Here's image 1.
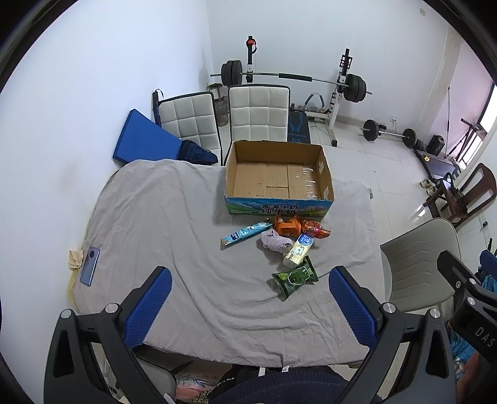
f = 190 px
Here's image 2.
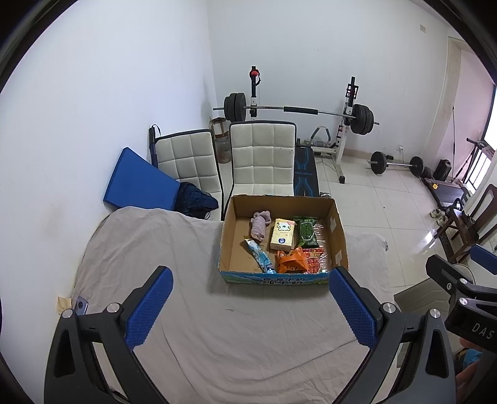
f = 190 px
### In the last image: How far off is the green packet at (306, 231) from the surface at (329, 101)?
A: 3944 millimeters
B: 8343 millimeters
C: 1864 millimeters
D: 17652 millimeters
C: 1864 millimeters

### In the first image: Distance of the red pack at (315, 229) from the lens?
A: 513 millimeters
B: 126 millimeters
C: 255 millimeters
A: 513 millimeters

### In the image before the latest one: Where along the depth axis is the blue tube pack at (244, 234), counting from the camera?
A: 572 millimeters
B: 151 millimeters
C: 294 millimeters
A: 572 millimeters

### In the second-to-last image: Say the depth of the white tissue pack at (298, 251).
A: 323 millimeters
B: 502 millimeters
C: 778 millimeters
B: 502 millimeters

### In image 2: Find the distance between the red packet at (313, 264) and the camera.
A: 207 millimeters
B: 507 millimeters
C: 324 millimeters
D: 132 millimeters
B: 507 millimeters

